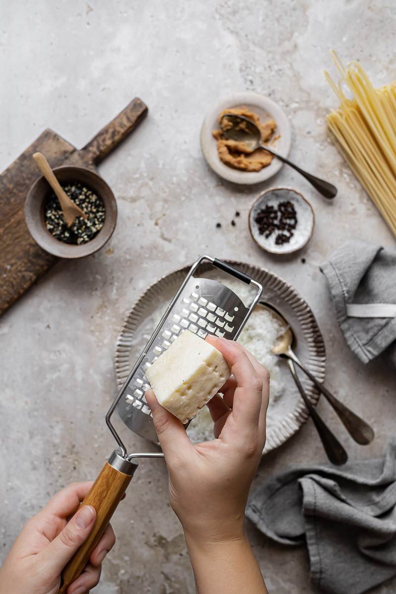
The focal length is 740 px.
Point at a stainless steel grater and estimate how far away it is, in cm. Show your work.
Pixel: (177, 318)
Edge pixels: (112, 430), (236, 270)
Size in the image = sqrt((236 - 112)**2 + (430 - 270)**2) = 202 px
True size ~ 19.7 cm
Distance from the camera = focal length * true size / size in the image = 740 * 19.7 / 202 = 72.2 cm
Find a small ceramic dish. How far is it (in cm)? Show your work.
Pixel: (264, 115)
Edge pixels: (216, 173), (274, 103)
Size in the image = sqrt((274 - 216)**2 + (173 - 103)**2) = 91 px
True size ~ 10.6 cm
Distance from the camera = focal length * true size / size in the image = 740 * 10.6 / 91 = 86.2 cm
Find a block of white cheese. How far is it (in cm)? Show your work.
Pixel: (187, 375)
Edge pixels: (167, 409), (208, 342)
Size in the image = sqrt((208 - 167)**2 + (409 - 342)**2) = 79 px
True size ~ 6.8 cm
Distance from the camera = focal length * true size / size in the image = 740 * 6.8 / 79 = 63.7 cm
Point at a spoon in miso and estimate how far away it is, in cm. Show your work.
Pixel: (255, 142)
Edge pixels: (222, 117), (335, 194)
Size in the image = sqrt((335 - 222)**2 + (194 - 117)**2) = 137 px
True size ~ 15.9 cm
Distance from the camera = focal length * true size / size in the image = 740 * 15.9 / 137 = 85.9 cm
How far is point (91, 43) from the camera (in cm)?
88.8
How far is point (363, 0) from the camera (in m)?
0.894
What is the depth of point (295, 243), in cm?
86.1
